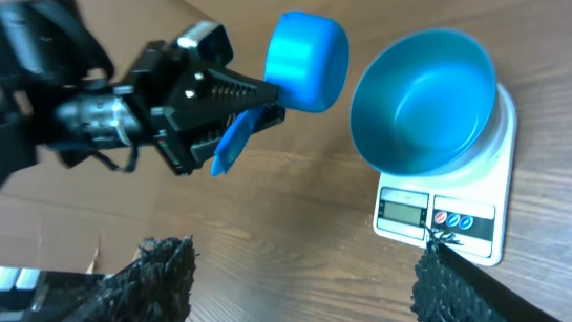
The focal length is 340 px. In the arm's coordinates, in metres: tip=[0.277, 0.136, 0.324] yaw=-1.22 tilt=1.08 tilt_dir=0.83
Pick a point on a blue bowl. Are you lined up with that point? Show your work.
Blue bowl: at (423, 100)
Where the gripper would land if lowered straight down: (544, 291)
Offset right in the image ~ -0.067 m
Offset up in the image ~ 0.218 m
Image right, in the arm's axes = (cos(yaw), sin(yaw)) = (cos(-1.22), sin(-1.22)) = (0.344, -0.939)
Image up, in the arm's axes = (-sin(yaw), cos(yaw)) = (0.939, 0.344)
Move = offset right * image right + offset up * image up = -0.067 * (0.344, -0.939) + 0.218 * (0.939, 0.344) = (0.182, 0.138) m
New position = tip + move = (0.277, 0.136) + (0.182, 0.138) = (0.459, 0.274) m
Length of the move = sqrt(0.182**2 + 0.138**2) = 0.228 m
Lined up (within 0.02 m)? 0.228 >= 0.02, so no
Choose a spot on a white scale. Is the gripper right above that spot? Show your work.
White scale: at (453, 200)
Where the gripper would land if lowered straight down: (544, 291)
Offset right in the image ~ -0.061 m
Offset up in the image ~ 0.094 m
Image right, in the arm's axes = (cos(yaw), sin(yaw)) = (cos(-1.22), sin(-1.22)) = (0.344, -0.939)
Image up, in the arm's axes = (-sin(yaw), cos(yaw)) = (0.939, 0.344)
Move = offset right * image right + offset up * image up = -0.061 * (0.344, -0.939) + 0.094 * (0.939, 0.344) = (0.067, 0.090) m
New position = tip + move = (0.277, 0.136) + (0.067, 0.090) = (0.344, 0.226) m
Length of the move = sqrt(0.067**2 + 0.090**2) = 0.112 m
Lined up (within 0.02 m)? 0.112 >= 0.02, so no
